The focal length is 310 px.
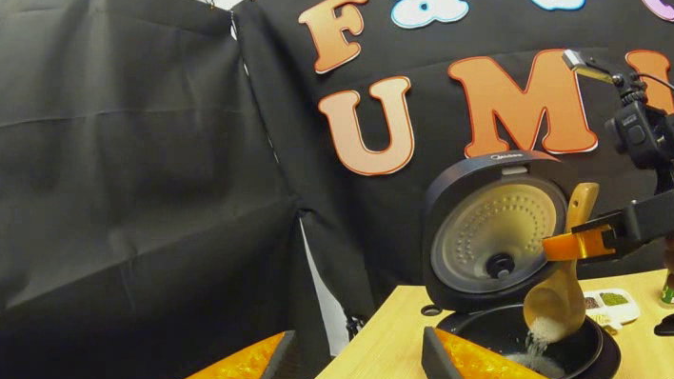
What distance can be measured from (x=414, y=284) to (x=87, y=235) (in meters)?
0.996

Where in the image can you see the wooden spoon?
(556,301)

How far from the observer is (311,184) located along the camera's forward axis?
3.702 feet

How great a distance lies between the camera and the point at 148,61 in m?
0.708

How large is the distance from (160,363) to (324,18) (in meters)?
1.267

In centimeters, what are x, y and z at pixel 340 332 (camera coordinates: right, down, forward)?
(1.1, 75.6, 127.3)

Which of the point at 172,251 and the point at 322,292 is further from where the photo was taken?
the point at 322,292

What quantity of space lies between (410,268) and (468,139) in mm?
525

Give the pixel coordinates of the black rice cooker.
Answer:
(497,239)

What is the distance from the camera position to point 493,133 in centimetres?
70.7

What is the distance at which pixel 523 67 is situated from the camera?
2.041 ft

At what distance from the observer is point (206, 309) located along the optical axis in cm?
70.8

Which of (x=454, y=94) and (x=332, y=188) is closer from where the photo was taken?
(x=454, y=94)

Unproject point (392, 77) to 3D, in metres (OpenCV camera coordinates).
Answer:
(0.162, -0.378, 0.837)

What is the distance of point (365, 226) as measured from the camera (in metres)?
1.083

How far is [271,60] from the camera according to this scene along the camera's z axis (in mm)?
1056

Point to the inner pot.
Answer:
(564, 348)

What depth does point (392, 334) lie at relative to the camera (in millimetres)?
629

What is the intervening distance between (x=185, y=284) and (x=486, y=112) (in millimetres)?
928
